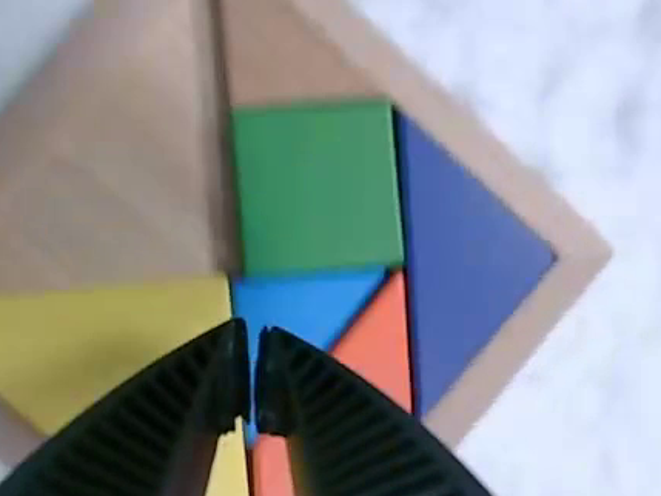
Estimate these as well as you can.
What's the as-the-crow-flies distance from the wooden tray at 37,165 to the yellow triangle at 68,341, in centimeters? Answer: 3.9
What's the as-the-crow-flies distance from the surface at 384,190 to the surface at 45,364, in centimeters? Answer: 8.2
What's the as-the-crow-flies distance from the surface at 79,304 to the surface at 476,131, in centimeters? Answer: 9.6
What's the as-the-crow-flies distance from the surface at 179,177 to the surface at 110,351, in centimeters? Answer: 4.1
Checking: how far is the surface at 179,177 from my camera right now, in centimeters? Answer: 15.1
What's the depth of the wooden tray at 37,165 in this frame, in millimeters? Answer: 147
